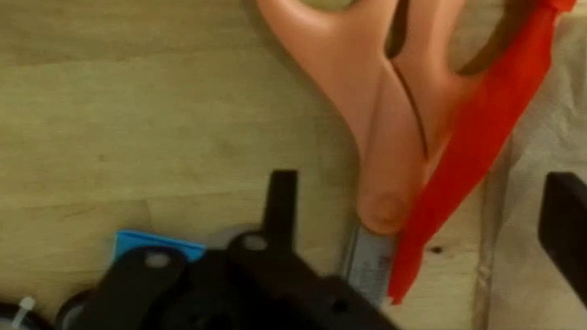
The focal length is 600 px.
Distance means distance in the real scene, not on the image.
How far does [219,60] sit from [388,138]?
0.05 m

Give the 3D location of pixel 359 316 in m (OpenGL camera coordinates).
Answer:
(0.010, -0.023, -0.092)

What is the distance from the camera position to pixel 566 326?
20.9cm

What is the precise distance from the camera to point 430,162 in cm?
17.4

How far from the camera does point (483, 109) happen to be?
0.533ft

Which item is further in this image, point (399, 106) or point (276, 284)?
point (399, 106)

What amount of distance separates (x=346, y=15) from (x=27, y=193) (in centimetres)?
11.4

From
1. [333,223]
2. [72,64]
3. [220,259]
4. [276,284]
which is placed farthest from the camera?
[333,223]

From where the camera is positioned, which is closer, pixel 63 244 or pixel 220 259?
pixel 220 259

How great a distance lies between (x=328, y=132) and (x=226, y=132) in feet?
0.10

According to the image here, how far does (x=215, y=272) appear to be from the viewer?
0.12 m

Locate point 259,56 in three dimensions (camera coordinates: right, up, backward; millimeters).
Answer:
(-9, 31, -166)

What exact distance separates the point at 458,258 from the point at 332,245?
42 mm

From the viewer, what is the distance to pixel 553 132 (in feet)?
0.57

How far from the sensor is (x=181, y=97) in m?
0.17

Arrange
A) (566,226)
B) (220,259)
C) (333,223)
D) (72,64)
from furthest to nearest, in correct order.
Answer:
(333,223) > (72,64) > (566,226) > (220,259)

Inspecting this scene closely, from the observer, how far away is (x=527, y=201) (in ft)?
0.61

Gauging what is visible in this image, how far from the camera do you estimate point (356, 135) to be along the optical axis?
6.87 inches

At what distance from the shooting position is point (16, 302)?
0.693 ft

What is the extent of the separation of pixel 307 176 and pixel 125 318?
0.09m

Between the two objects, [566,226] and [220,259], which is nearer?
[220,259]

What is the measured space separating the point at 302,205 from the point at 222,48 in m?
0.06

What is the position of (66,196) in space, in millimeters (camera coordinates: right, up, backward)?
(-71, -10, -190)
